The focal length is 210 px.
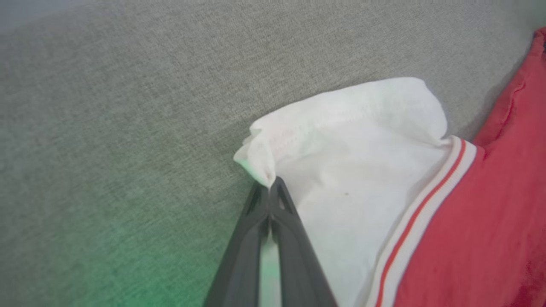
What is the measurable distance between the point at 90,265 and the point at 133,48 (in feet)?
0.321

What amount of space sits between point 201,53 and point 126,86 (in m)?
0.039

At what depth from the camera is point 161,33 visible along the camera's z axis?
0.107m

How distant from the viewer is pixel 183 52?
4.21 inches

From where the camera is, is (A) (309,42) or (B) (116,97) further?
(A) (309,42)

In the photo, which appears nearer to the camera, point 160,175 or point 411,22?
point 160,175

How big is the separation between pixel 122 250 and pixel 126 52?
3.55 inches

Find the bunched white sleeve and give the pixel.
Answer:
(350,162)

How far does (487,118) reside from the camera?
6.58 inches

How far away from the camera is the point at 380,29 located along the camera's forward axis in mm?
149

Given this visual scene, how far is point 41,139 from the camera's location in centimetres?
8.3

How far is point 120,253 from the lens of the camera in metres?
0.083

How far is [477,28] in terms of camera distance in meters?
0.192

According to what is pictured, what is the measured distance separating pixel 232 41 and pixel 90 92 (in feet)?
0.238

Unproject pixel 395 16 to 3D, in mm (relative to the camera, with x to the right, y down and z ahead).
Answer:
(95, -100, 158)

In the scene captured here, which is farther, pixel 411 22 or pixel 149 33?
pixel 411 22

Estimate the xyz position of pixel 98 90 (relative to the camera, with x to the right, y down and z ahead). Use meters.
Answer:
(-0.079, -0.025, 0.093)

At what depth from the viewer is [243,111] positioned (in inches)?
4.25
